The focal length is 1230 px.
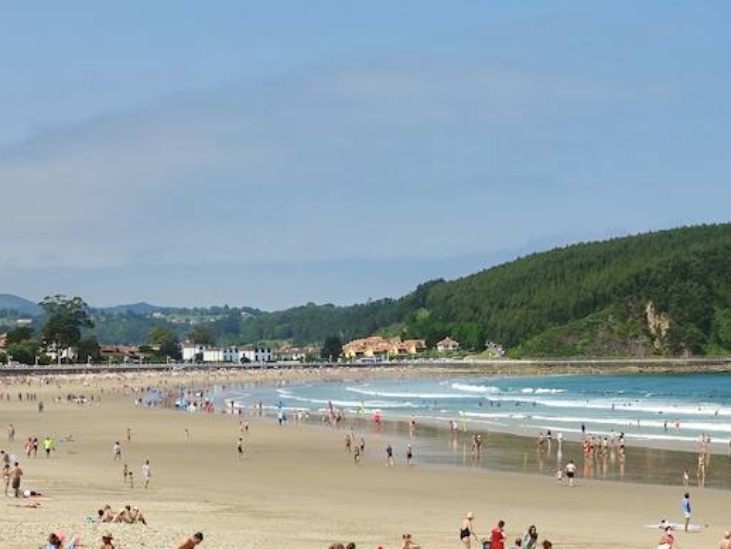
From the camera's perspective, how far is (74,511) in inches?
1017

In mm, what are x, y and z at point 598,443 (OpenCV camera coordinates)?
(8596, 6247, 44365)

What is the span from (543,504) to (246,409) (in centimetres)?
5064

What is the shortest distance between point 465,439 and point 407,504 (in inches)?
888

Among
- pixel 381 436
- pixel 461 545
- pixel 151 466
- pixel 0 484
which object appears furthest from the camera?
pixel 381 436

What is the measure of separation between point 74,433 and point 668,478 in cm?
2925

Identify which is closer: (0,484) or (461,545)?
(461,545)

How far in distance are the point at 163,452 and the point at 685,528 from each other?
2626 centimetres

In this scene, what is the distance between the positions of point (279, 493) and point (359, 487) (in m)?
2.64

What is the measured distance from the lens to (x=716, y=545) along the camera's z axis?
21.4 metres

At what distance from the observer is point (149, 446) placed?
48643mm

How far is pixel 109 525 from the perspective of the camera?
22.4 m

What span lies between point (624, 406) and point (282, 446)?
32813 millimetres

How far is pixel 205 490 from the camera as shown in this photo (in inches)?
1296

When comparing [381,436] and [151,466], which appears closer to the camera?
[151,466]

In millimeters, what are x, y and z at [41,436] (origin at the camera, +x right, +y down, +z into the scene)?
(-13350, 6861, 52597)

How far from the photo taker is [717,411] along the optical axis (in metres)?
68.7

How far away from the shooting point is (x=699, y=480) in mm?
34189

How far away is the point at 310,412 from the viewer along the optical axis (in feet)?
245

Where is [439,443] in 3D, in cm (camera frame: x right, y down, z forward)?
(307, 703, 5043)

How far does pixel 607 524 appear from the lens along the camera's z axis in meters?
25.1

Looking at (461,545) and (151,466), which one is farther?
(151,466)

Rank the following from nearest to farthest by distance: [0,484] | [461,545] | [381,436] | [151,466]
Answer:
1. [461,545]
2. [0,484]
3. [151,466]
4. [381,436]
